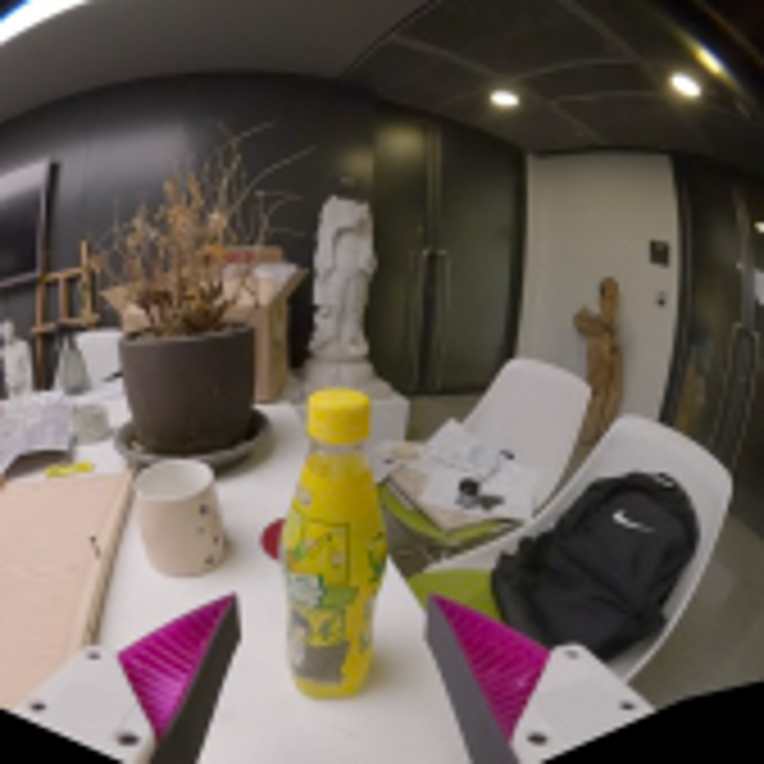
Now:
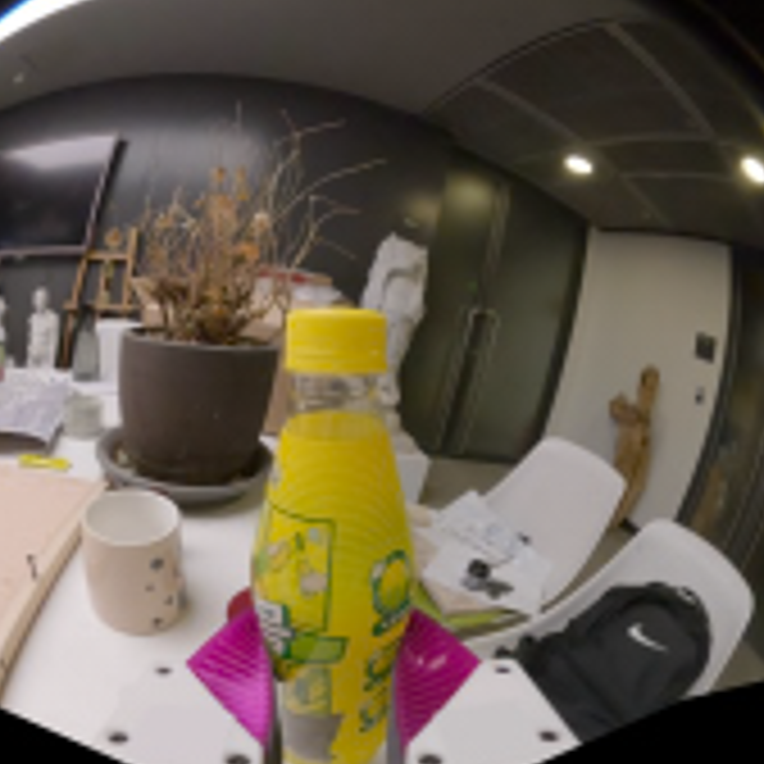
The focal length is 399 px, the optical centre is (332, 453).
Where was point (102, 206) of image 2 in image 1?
[48, 229]
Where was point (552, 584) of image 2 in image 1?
[540, 490]
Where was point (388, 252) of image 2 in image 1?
[331, 213]
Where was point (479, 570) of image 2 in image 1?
[470, 488]
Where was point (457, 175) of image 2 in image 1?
[385, 126]
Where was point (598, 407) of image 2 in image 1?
[562, 323]
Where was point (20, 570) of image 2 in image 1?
[83, 555]
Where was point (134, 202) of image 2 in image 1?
[77, 217]
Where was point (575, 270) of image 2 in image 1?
[518, 197]
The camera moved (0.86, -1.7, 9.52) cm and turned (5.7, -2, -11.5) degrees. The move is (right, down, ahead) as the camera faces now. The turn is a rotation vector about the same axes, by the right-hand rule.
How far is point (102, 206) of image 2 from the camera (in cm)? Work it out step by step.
Same point in image 1: (48, 229)
Lens distortion: too large to triangulate
Depth by eye ≈ 191.2 cm
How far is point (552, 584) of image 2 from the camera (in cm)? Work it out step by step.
Same point in image 1: (540, 490)
Lens distortion: too large to triangulate
Depth by eye ≈ 90.4 cm
